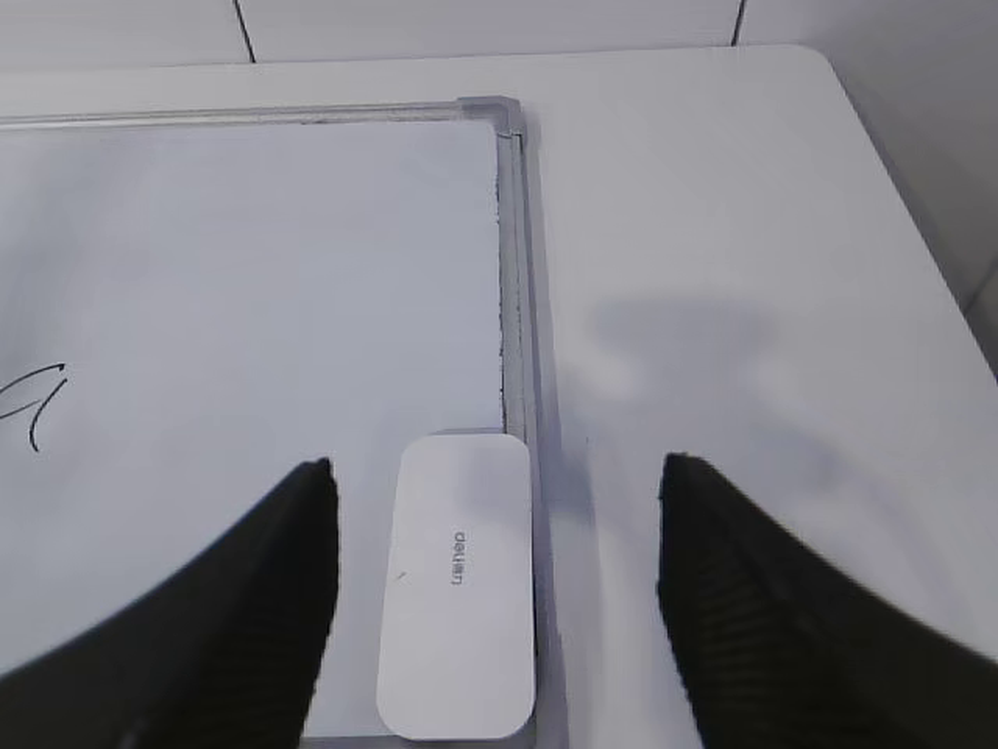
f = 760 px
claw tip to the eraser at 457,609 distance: 8.1 inches
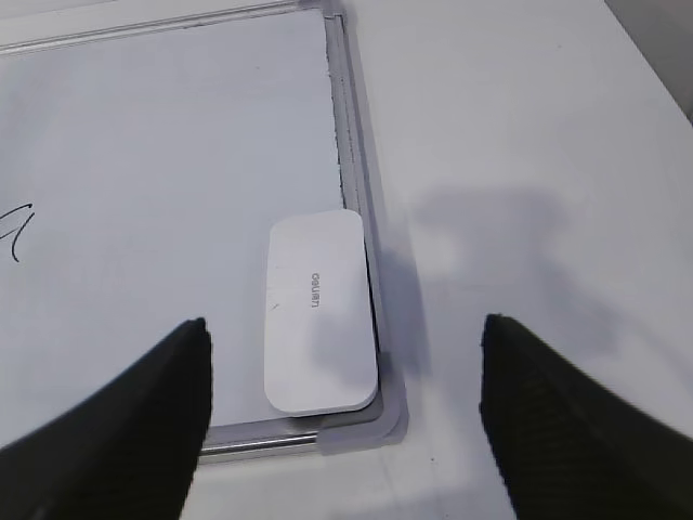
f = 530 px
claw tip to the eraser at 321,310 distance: 7.1 inches
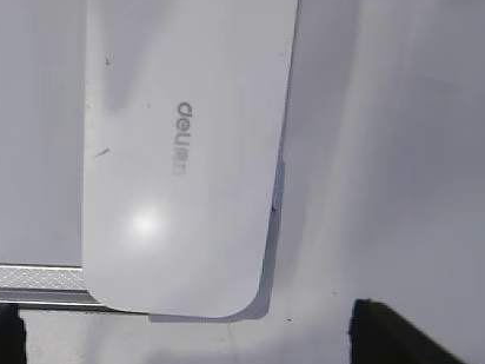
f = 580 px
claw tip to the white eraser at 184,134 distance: 3.1 inches
